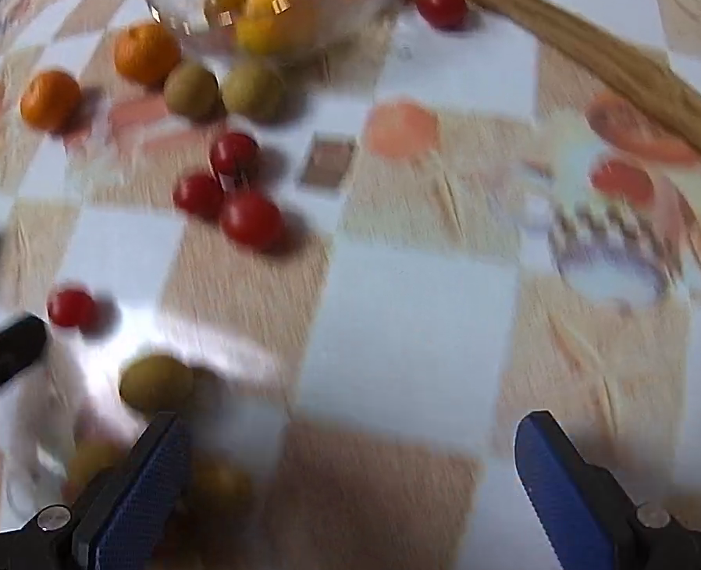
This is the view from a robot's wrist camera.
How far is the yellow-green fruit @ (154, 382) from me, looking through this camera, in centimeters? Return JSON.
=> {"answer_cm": 14.6}
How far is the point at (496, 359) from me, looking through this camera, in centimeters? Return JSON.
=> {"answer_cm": 14.8}
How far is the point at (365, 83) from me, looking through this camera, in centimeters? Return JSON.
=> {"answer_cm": 19.4}
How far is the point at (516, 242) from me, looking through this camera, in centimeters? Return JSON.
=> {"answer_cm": 15.9}
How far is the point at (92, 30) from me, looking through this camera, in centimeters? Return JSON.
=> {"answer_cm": 26.4}
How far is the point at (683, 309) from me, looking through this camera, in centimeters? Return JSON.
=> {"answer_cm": 13.8}
